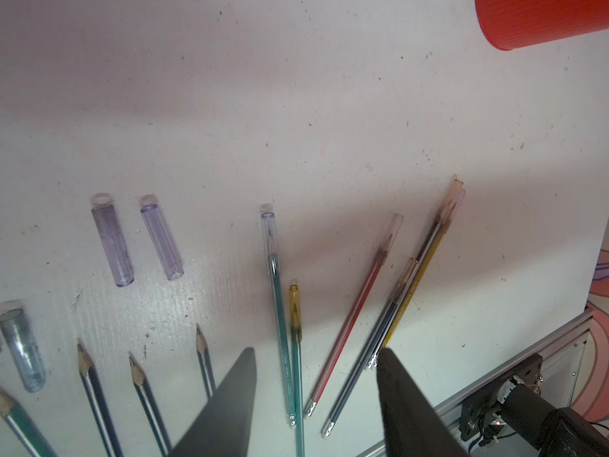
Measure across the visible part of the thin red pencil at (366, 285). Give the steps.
Real size ≈ 20.1 cm
Edge pixels: (306, 414), (400, 214)
Size in the image = √((400 − 306)² + (414 − 214)²) = 221 px
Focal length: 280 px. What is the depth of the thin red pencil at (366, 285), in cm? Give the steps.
Depth = focal length × real size ÷ size in the image = 280 × 20.1 ÷ 221 = 25.5 cm
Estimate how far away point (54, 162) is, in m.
0.149
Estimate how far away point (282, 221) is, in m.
0.216
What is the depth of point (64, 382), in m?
0.175
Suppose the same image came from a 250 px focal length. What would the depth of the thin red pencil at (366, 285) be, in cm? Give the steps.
Depth = focal length × real size ÷ size in the image = 250 × 20.1 ÷ 221 = 22.7 cm
